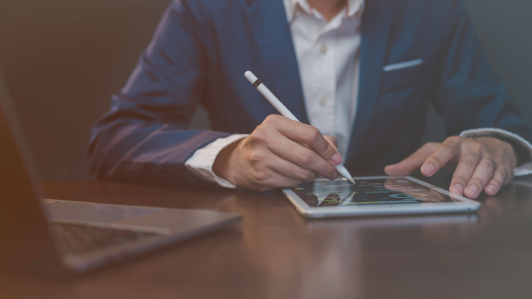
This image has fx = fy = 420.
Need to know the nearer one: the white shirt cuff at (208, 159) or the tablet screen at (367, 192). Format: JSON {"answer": "tablet screen"}
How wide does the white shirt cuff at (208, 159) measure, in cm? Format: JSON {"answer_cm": 7.3}
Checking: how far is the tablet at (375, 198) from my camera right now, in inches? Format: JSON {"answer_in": 17.6}
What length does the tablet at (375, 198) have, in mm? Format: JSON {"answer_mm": 210}
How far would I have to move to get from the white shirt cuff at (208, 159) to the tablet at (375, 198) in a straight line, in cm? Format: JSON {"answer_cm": 23.4}
